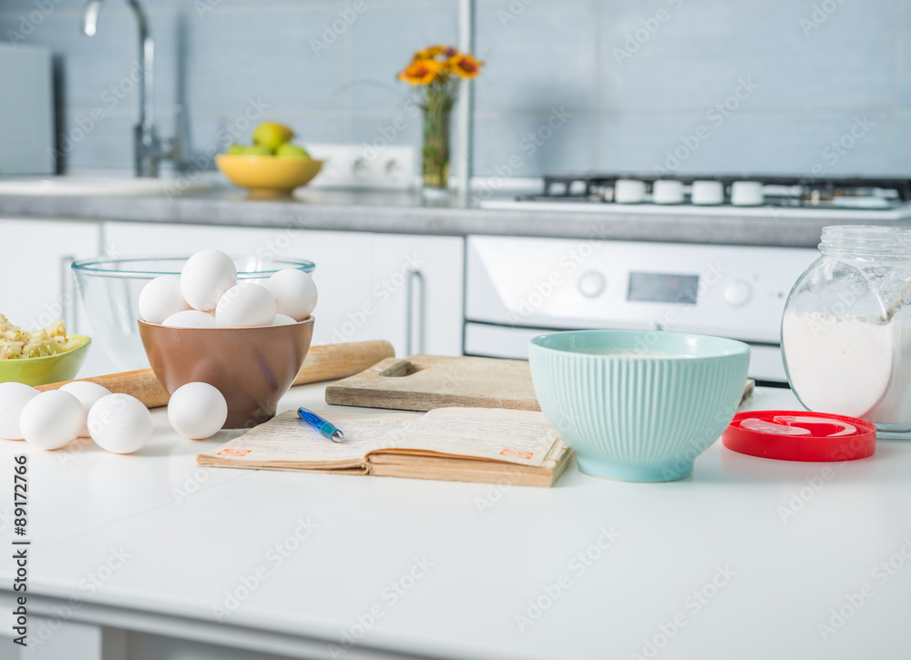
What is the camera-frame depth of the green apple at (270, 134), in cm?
257.6
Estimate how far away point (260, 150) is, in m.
2.512
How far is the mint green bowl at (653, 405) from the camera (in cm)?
68.9
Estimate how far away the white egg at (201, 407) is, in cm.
79.2
